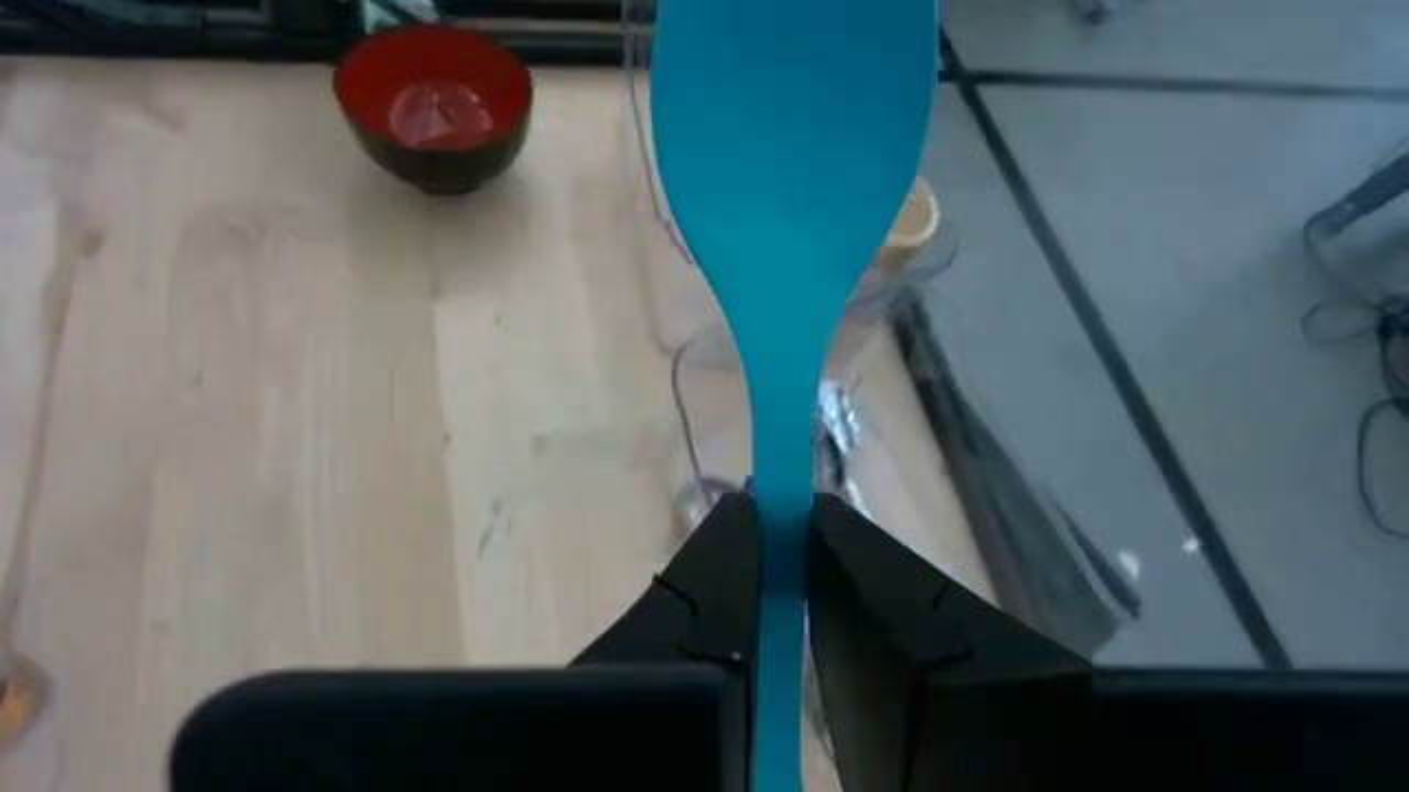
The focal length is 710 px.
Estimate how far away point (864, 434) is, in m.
0.452
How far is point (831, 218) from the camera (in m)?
0.094
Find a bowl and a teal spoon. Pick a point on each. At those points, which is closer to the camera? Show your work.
Bowl: at (432, 86), depth ≈ 46.0 cm
Teal spoon: at (795, 80), depth ≈ 9.0 cm
Comparison: 9.0 < 46.0
Closer to the camera: teal spoon
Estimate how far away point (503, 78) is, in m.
0.454
